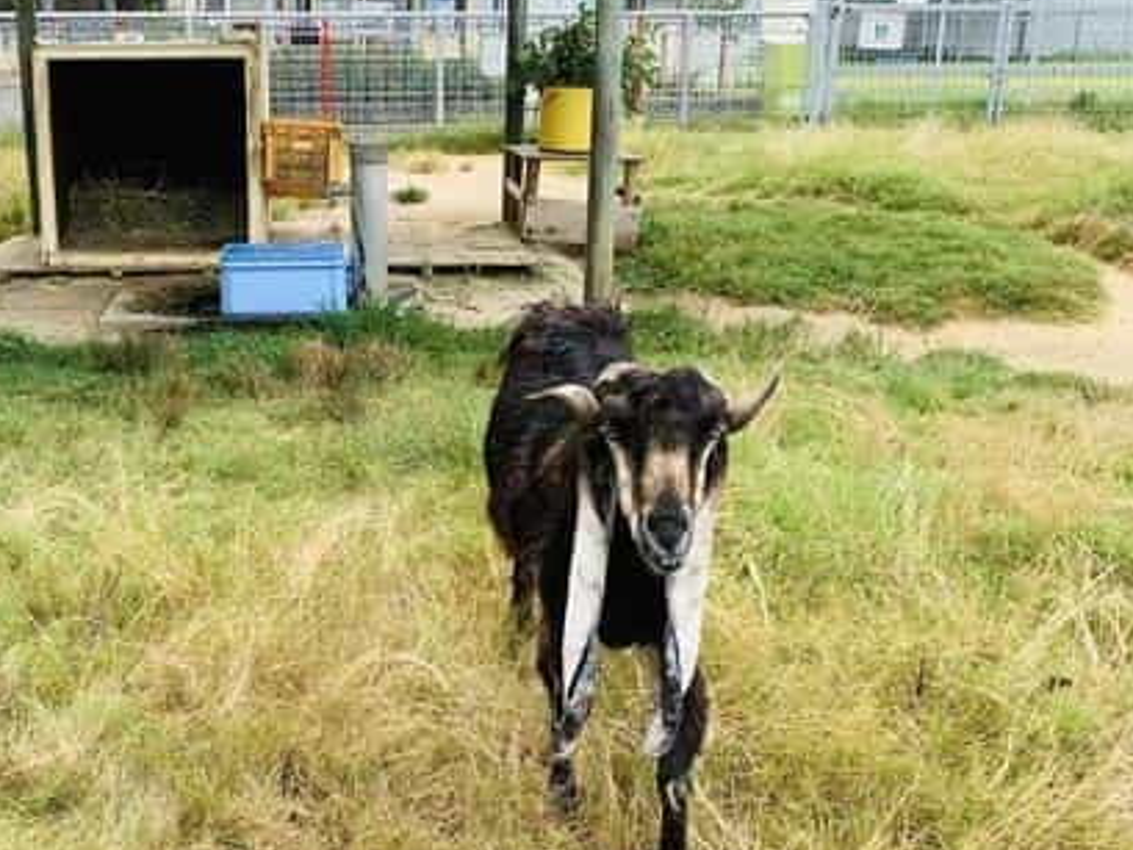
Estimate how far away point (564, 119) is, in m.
8.180
